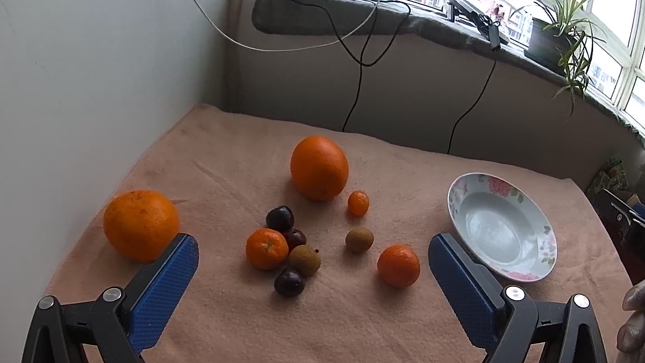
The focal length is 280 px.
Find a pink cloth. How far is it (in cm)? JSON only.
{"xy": [319, 341], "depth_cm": 18.0}
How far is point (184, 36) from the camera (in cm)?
34.4
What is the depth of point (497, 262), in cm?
24.9
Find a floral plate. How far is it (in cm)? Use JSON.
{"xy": [538, 258], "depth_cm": 23.7}
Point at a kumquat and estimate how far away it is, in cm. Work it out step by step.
Pixel: (357, 202)
Edge pixels: (357, 218), (359, 190)
Size in the image = √((359 - 357)² + (218 - 190)²) = 28 px
Actual size ≈ 3.0 cm
Distance from the camera = focal length · actual size / size in the image = 280 · 3.0 / 28 = 30.0 cm
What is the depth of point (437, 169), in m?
0.39
